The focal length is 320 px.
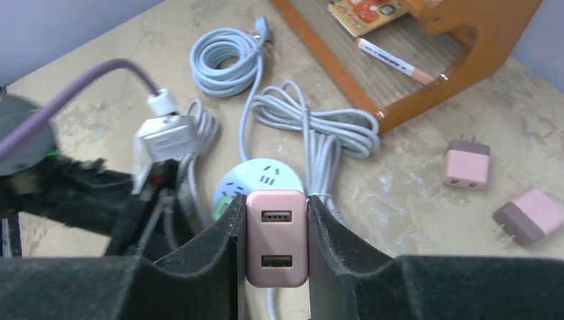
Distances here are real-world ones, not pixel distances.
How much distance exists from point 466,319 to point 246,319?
0.34m

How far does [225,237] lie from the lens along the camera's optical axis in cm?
9.3

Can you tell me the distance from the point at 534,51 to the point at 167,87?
0.51m

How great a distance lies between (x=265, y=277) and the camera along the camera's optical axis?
4.64 inches

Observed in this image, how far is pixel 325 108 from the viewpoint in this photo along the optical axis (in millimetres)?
431

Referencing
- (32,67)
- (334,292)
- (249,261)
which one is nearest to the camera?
(334,292)

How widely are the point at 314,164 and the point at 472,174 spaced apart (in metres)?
0.17

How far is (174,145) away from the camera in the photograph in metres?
0.26

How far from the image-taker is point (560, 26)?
1.122 feet

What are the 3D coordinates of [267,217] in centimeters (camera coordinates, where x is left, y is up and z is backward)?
(0.6, -2.2, -12.3)

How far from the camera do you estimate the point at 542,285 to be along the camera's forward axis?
0.03 metres

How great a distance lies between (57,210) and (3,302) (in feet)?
0.91

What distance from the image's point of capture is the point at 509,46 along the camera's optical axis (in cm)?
36.2

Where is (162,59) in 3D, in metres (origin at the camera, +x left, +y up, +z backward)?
(0.205, 0.171, -0.540)

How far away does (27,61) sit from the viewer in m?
0.62

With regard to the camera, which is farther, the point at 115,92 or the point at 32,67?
the point at 32,67

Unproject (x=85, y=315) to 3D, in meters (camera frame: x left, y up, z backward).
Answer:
(0.020, -0.016, -0.031)

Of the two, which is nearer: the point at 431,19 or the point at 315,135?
the point at 431,19

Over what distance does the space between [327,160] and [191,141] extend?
0.15m

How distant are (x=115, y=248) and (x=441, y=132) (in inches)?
14.67

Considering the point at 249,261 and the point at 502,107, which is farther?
the point at 502,107

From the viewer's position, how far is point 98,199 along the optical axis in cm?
25.9

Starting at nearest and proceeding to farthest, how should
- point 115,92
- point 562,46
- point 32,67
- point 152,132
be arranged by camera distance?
point 152,132 < point 562,46 < point 115,92 < point 32,67
